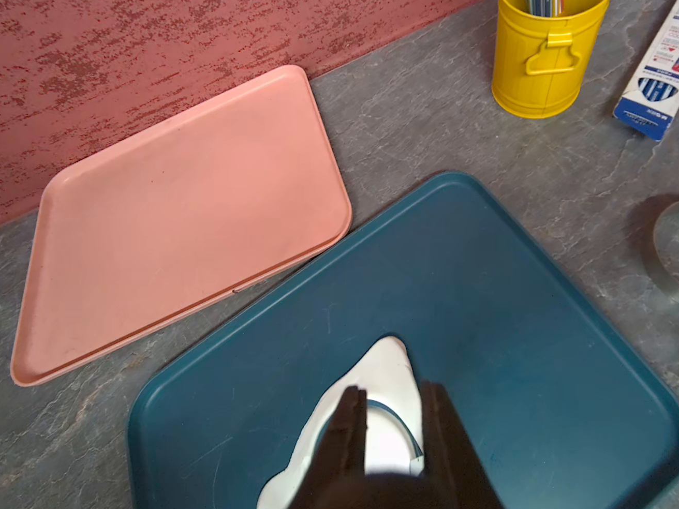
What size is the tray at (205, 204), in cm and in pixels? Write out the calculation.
Physical size ≈ 38.1 cm
Opposite edges: (25, 289), (329, 145)
Size in pixels = sqrt((329 - 25)^2 + (289 - 145)^2) = 336 px
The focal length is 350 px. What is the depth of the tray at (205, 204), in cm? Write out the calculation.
Depth = focal length * physical size / size in pixels = 350 * 38.1 / 336 = 39.7 cm
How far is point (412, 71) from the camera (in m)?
0.44
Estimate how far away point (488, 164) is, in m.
0.36
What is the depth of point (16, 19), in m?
0.34
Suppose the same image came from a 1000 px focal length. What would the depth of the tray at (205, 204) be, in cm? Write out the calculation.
Depth = focal length * physical size / size in pixels = 1000 * 38.1 / 336 = 113.4 cm
